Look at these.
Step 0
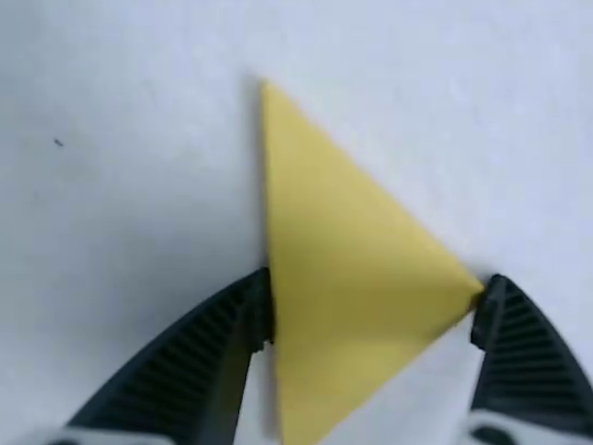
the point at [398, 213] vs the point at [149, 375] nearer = The point at [149, 375].
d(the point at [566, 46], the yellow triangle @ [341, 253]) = 0.07 m.
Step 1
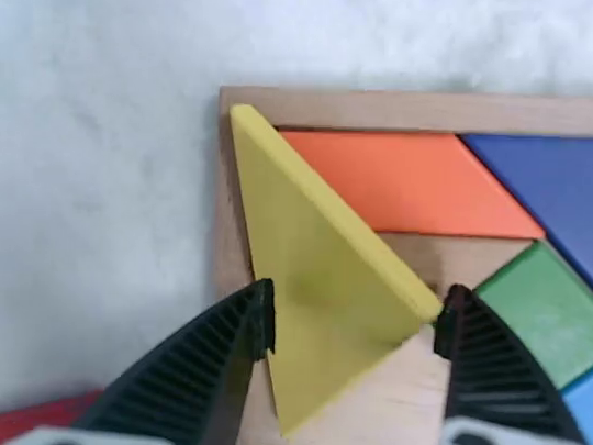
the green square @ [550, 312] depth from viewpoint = 0.15 m.
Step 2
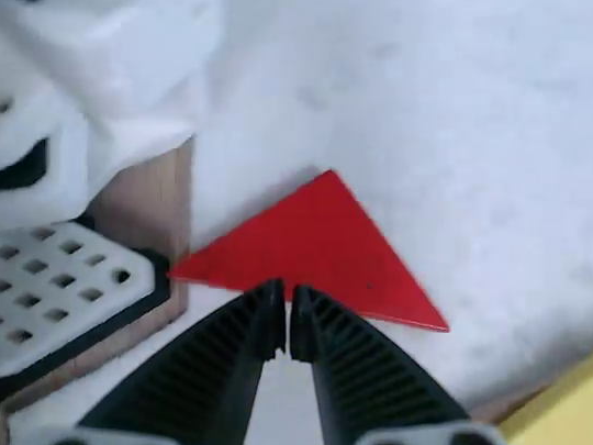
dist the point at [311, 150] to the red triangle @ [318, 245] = 0.04 m.
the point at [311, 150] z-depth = 0.19 m.
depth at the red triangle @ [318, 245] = 0.18 m.
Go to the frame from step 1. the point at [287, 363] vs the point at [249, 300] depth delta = 0.04 m.
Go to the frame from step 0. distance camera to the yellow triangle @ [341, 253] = 0.13 m.
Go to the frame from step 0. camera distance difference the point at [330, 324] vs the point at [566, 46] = 0.02 m.
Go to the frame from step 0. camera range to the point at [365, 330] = 0.14 m.
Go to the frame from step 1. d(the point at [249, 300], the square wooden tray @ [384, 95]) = 0.07 m.
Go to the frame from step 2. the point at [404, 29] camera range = 0.22 m.
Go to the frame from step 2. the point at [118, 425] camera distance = 0.08 m.
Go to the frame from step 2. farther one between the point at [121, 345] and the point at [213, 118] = The point at [213, 118].
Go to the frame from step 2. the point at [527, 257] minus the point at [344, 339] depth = 0.10 m.
